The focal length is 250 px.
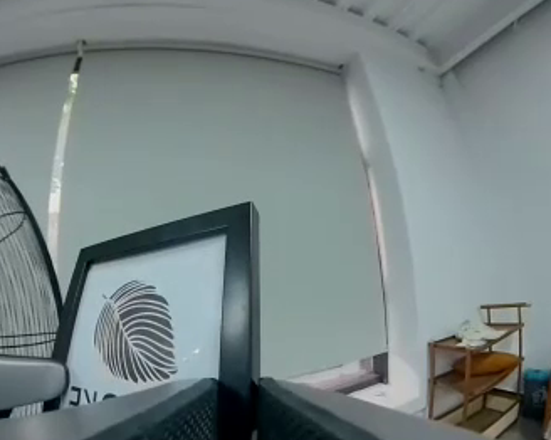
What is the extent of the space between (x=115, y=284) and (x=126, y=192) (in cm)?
123.5

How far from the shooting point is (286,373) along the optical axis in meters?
1.224

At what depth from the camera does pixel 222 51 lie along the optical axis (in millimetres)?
1634

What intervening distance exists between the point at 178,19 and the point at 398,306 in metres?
2.333

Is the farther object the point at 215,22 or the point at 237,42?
the point at 237,42

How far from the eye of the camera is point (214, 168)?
138.3 centimetres

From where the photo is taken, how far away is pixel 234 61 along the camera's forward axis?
166.5 centimetres

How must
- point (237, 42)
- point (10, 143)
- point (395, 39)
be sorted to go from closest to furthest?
point (10, 143) < point (237, 42) < point (395, 39)

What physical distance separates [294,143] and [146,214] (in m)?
1.009

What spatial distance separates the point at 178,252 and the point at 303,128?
170.9 centimetres

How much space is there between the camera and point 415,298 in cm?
142.9

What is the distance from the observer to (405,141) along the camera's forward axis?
175.2 cm

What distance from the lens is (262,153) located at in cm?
152.9

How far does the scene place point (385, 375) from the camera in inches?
59.02

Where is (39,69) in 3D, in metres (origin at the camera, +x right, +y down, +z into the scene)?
(-1.479, -1.055, 1.132)

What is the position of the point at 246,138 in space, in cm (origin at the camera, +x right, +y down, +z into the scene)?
(-16.9, -49.5, 151.4)

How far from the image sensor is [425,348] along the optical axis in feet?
4.477

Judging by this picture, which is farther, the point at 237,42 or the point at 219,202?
the point at 237,42

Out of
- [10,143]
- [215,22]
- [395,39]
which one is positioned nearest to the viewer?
[10,143]

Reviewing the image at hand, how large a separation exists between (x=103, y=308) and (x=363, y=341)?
164.7 centimetres

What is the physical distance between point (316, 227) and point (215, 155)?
0.724 m

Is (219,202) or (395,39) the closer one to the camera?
(219,202)

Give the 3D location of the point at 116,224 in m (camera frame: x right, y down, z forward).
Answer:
(-0.780, 0.007, 1.108)
